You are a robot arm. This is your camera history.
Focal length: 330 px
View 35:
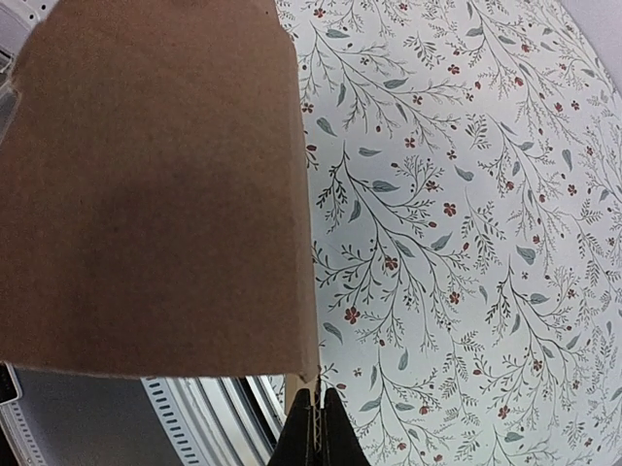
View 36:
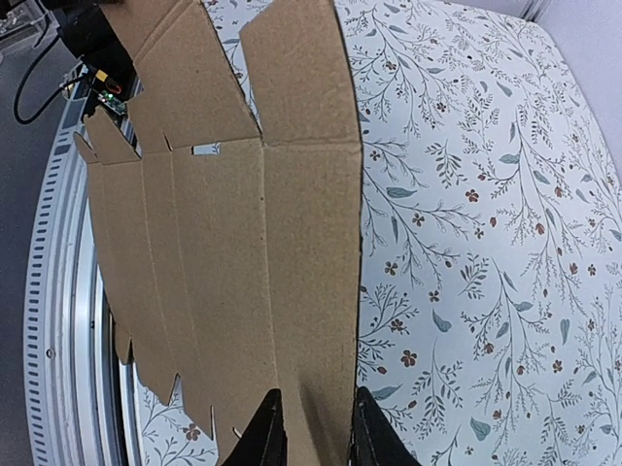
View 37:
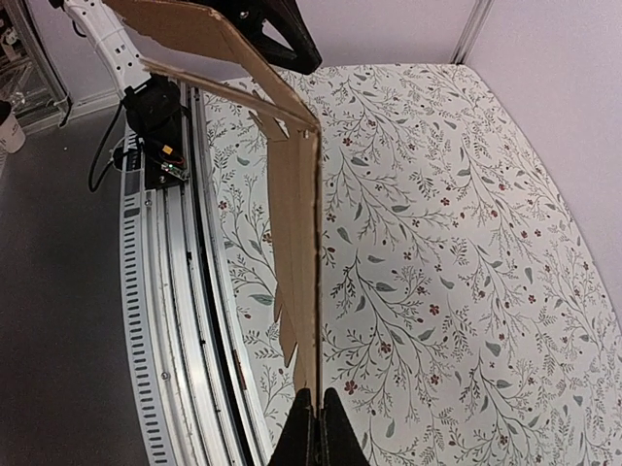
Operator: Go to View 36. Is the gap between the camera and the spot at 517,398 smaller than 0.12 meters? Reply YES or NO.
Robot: NO
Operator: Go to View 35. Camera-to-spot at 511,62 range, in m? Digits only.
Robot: 0.385
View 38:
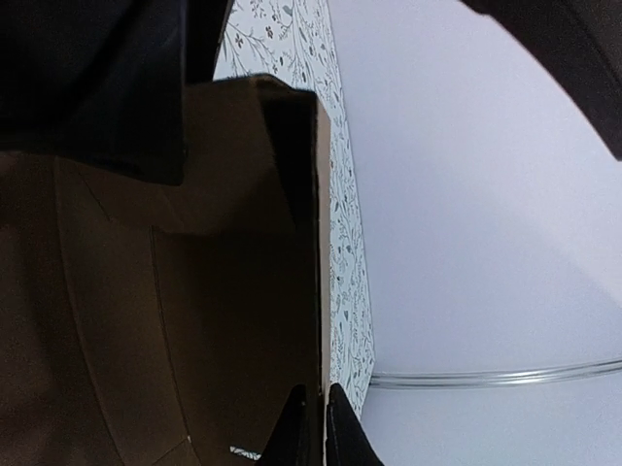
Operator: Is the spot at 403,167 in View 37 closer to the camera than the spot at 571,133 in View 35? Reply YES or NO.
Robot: NO
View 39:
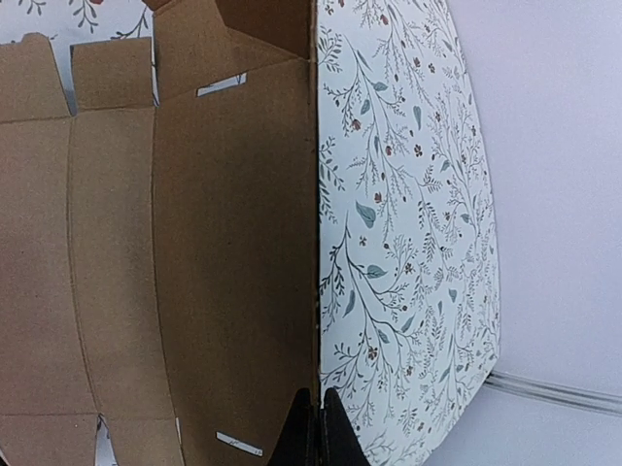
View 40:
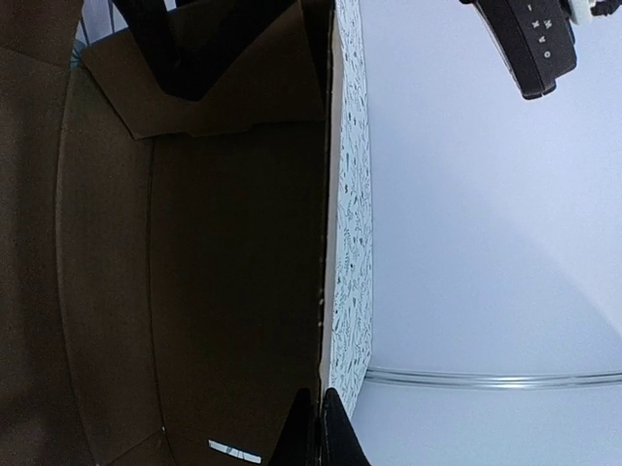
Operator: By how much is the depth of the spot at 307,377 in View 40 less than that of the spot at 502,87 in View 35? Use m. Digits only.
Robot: 0.258
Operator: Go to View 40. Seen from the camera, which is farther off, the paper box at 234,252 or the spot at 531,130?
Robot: spot at 531,130
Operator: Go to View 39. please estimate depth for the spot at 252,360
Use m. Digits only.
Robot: 0.139
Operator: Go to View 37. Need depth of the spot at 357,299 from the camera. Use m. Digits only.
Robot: 0.463
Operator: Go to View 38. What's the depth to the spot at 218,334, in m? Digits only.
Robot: 0.134
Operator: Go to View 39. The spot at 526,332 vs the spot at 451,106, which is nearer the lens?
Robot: spot at 451,106
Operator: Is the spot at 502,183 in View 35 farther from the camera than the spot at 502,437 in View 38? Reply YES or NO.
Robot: NO
